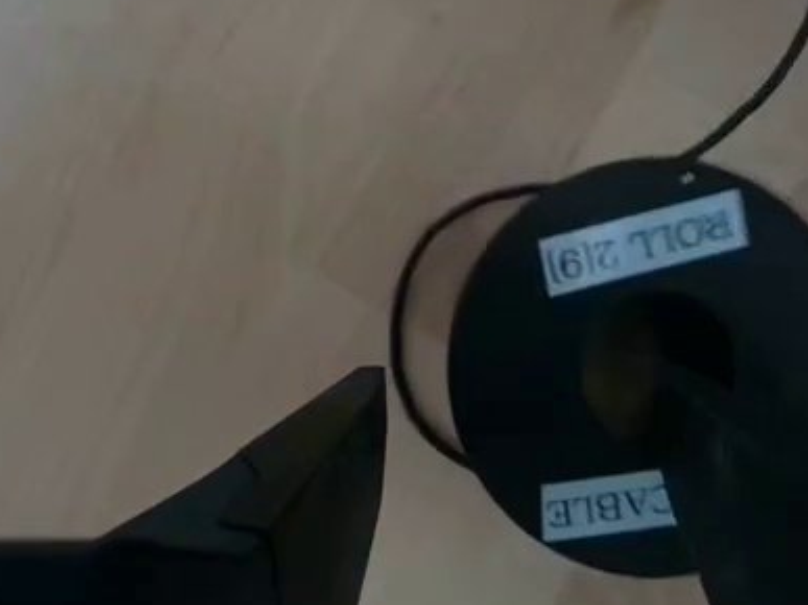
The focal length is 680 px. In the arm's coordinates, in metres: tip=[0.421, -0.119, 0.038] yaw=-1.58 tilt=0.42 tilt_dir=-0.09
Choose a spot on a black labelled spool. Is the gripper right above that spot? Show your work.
Black labelled spool: at (520, 370)
Where the gripper would land: (520, 399)
Gap right in the picture ≈ 0.000 m
Gap up in the picture ≈ 0.005 m
Picture right, in the arm's axes = (cos(yaw), sin(yaw)) = (cos(-1.58), sin(-1.58)) = (-0.009, -1.000)
Picture up, in the arm's axes = (-sin(yaw), cos(yaw)) = (1.000, -0.009)
Move = gap right * picture right + gap up * picture up = 0.000 * (-0.009, -1.000) + 0.005 * (1.000, -0.009) = (0.005, 0.000) m
Target = tip + move = (0.421, -0.119) + (0.005, 0.000) = (0.426, -0.119) m
Distance to move = sqrt(0.005^2 + 0.000^2) = 0.005 m
Lined up (within 0.02 m)? 0.005 < 0.02, so yes
